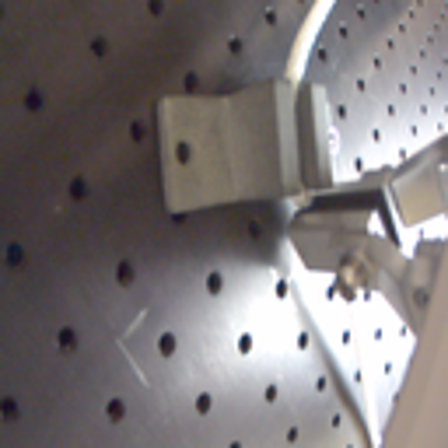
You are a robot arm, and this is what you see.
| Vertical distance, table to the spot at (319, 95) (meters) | 0.029 |
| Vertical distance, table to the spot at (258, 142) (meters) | 0.018 |
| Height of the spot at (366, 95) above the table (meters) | 0.000 |
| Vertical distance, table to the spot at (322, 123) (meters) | 0.028 |
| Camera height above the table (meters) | 0.110 |
